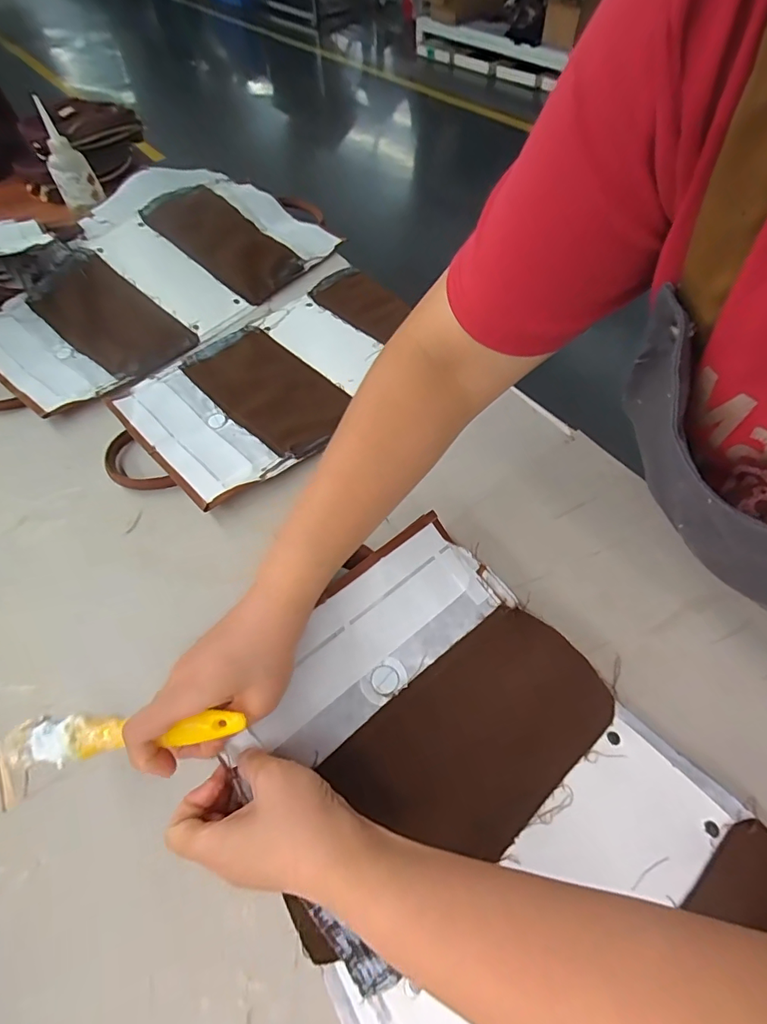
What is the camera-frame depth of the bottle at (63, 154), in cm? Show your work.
Edges: (33, 95), (92, 209)
Actual size parallel to the image plane ~ 20.7 cm
Size in the image = sqrt((92 - 33)**2 + (209 - 95)**2) = 128 px
Focal length ~ 480 px
Depth = focal length * actual size / size in the image = 480 * 20.7 / 128 = 77.6 cm
